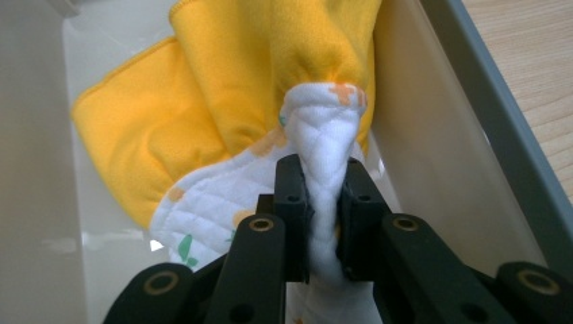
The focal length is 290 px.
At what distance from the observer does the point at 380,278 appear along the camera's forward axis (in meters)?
0.07

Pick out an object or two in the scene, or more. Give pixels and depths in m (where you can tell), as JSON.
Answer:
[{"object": "white quilted cloth", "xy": [325, 145], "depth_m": 0.090}, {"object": "yellow microfibre cloth", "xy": [223, 87]}]

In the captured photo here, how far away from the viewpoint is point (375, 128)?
0.17 meters

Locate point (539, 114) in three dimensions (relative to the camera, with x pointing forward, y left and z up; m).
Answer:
(0.184, -0.160, 0.030)

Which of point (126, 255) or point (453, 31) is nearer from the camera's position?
point (453, 31)

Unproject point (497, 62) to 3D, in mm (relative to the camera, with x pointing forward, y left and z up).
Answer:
(193, -140, 66)

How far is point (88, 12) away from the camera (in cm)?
19.7

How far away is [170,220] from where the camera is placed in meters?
0.12

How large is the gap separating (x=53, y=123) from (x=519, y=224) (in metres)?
0.22

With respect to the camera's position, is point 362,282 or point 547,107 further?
point 547,107

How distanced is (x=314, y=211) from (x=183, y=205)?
62mm

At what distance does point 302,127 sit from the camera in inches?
3.69

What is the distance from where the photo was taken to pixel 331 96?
89 mm

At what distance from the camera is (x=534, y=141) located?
0.09 metres

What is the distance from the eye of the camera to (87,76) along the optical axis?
18.6 cm

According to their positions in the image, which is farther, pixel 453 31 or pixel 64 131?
pixel 64 131

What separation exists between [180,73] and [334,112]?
9.7cm

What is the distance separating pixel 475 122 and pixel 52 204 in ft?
0.63
